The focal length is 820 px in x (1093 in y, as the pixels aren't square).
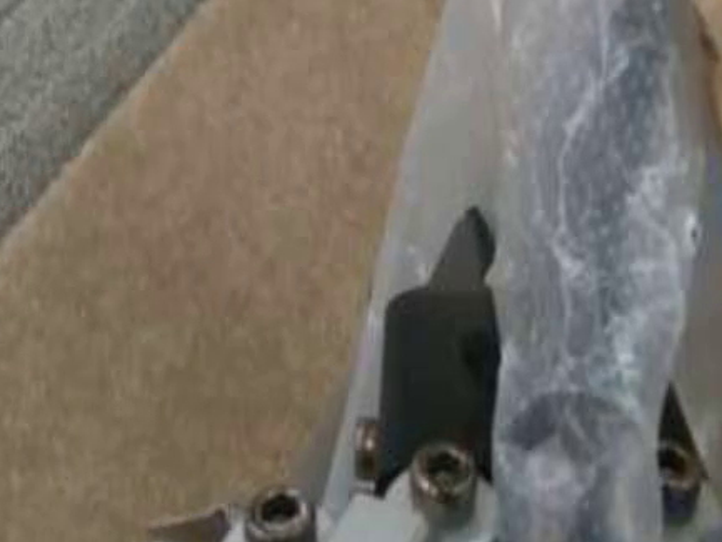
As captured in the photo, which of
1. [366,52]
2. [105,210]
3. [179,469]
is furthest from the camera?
[366,52]

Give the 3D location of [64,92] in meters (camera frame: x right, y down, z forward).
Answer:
(-0.185, -0.084, 0.525)

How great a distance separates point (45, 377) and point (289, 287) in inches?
5.31

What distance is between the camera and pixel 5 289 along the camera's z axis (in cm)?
45.8

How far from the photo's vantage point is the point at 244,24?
1.865 ft

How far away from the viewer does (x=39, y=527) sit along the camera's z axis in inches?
15.89

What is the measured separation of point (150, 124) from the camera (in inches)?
20.48

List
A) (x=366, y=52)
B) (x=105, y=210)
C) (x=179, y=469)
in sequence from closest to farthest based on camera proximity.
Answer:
(x=179, y=469) → (x=105, y=210) → (x=366, y=52)

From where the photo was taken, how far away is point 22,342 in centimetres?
44.6

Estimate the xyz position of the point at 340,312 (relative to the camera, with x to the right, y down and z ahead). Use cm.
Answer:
(-1.1, 1.8, 47.8)

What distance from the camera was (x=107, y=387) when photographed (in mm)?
440

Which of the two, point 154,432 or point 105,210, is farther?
point 105,210

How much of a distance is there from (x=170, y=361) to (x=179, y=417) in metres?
0.027

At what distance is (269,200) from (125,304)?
0.319 feet

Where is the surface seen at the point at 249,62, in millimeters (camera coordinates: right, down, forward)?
(-74, -105, 553)

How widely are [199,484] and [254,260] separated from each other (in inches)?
4.29

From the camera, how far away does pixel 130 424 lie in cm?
43.2

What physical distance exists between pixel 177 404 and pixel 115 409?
0.102 feet

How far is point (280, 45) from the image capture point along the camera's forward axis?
22.22 inches

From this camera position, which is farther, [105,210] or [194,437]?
[105,210]

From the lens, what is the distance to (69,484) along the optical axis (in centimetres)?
41.5

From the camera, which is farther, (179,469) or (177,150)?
(177,150)

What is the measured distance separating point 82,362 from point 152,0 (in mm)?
216
